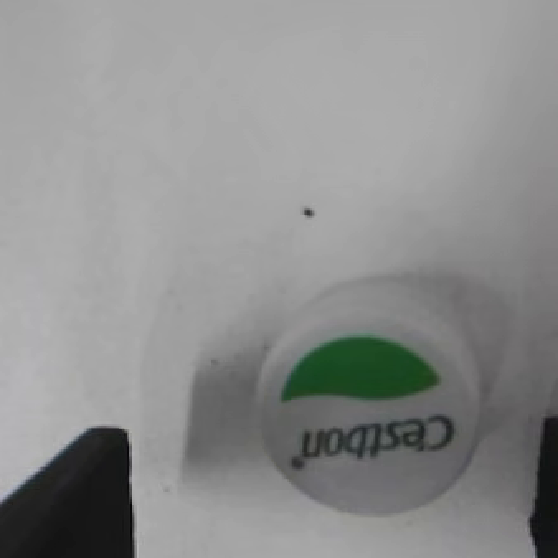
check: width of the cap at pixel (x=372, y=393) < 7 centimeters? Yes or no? Yes
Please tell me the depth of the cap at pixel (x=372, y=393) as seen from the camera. 11.0 centimeters
